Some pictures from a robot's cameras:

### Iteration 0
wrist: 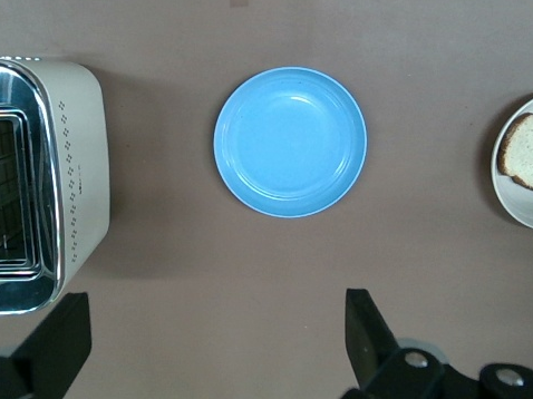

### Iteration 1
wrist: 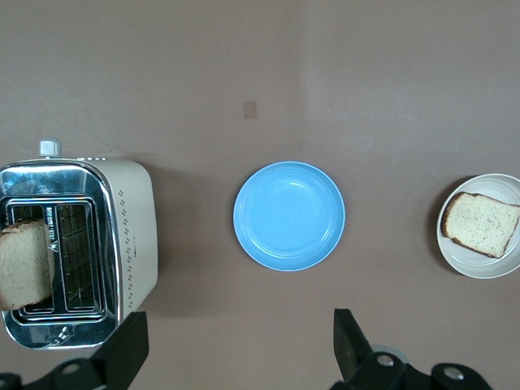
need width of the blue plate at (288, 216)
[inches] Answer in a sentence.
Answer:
The estimated width of the blue plate at (288, 216) is 7.9 inches.
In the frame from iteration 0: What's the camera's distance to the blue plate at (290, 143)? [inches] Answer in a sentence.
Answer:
The image puts the blue plate at (290, 143) at a depth of 22.7 inches.
